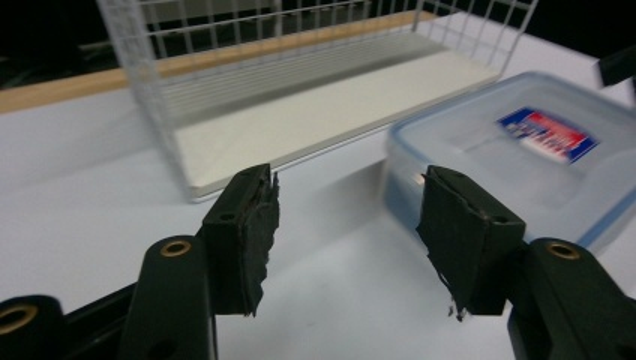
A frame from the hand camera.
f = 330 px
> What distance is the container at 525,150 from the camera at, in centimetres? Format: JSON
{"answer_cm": 20.1}
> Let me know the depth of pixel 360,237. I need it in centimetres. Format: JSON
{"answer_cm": 23.0}
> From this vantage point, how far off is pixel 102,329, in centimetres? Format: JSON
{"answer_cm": 6.2}
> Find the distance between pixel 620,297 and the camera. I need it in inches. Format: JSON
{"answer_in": 2.2}
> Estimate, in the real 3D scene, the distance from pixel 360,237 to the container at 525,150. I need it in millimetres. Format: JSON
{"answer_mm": 119}
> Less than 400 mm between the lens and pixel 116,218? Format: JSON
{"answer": true}
